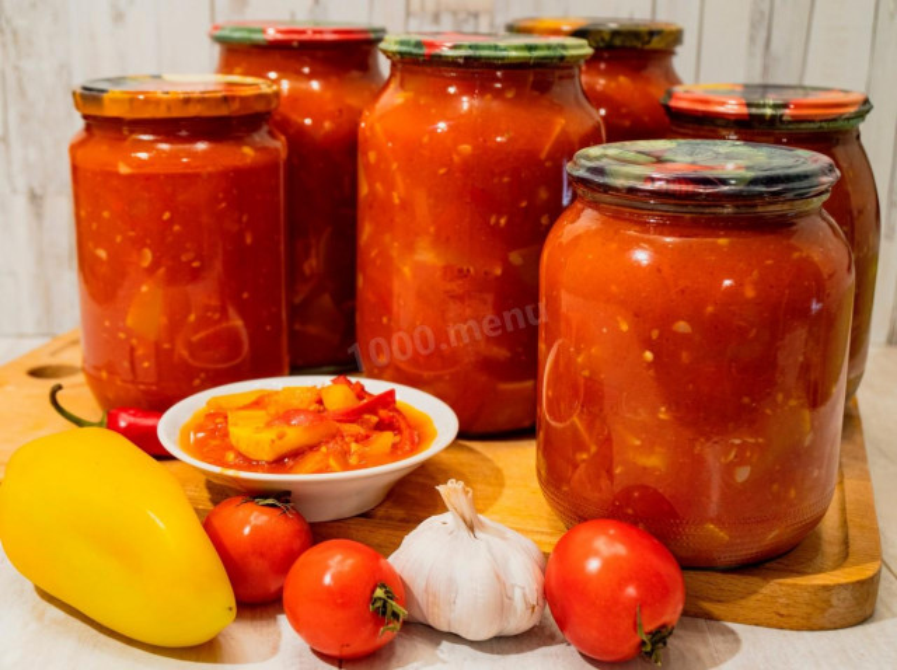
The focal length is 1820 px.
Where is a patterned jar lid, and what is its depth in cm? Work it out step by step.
Pixel: (704, 171)
Edge pixels: (566, 168), (838, 174)
Size in pixels = sqrt((838 - 566)^2 + (174 - 168)^2) = 272 px
Physical size: about 8.2 cm
Depth = focal length * physical size / size in pixels = 1820 * 8.2 / 272 = 54.9 cm
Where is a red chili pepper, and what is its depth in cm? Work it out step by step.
Pixel: (121, 424)
Edge pixels: (51, 400), (170, 454)
Size in pixels = sqrt((170 - 51)^2 + (454 - 400)^2) = 131 px
Physical size: about 4.8 cm
Depth = focal length * physical size / size in pixels = 1820 * 4.8 / 131 = 66.7 cm
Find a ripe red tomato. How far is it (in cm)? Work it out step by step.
Pixel: (614, 590)
Edge pixels: (566, 533), (660, 649)
Size in pixels = sqrt((660 - 566)^2 + (649 - 533)^2) = 149 px
Physical size: about 4.4 cm
Depth = focal length * physical size / size in pixels = 1820 * 4.4 / 149 = 53.7 cm
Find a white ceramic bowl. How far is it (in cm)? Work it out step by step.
Pixel: (324, 484)
Edge pixels: (161, 442), (444, 447)
Size in pixels = sqrt((444 - 161)^2 + (447 - 442)^2) = 283 px
Physical size: about 9.5 cm
Depth = focal length * physical size / size in pixels = 1820 * 9.5 / 283 = 61.1 cm
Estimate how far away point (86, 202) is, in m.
0.671
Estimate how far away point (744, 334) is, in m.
0.545
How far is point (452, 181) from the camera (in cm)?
64.7
